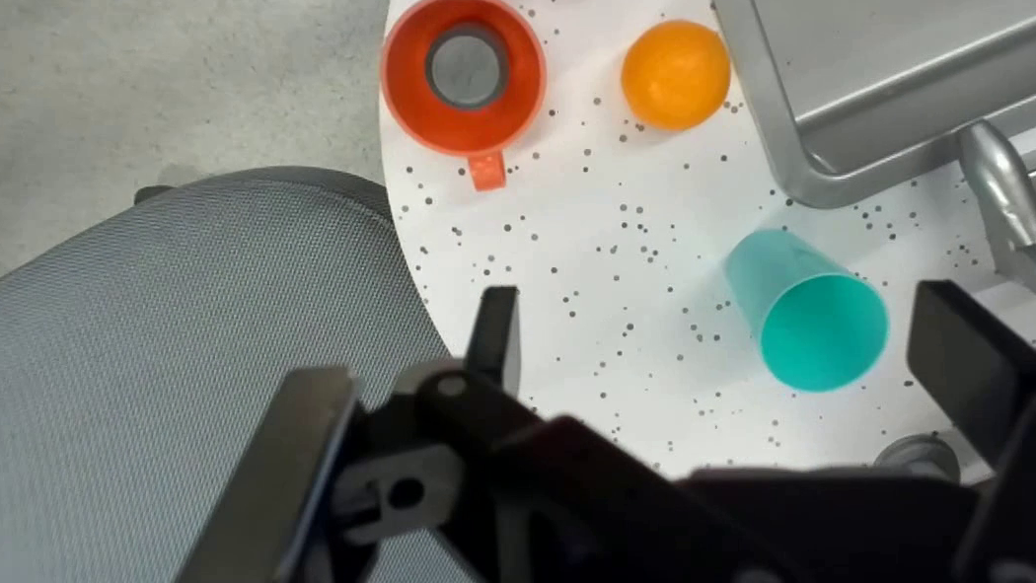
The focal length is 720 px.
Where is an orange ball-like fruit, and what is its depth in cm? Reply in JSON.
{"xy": [675, 76], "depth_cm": 26.5}
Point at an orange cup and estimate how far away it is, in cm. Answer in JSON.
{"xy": [408, 95], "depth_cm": 26.2}
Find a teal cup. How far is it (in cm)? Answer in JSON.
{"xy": [824, 331], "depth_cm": 27.7}
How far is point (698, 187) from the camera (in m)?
0.317
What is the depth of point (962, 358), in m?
0.134
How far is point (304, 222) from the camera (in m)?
0.410
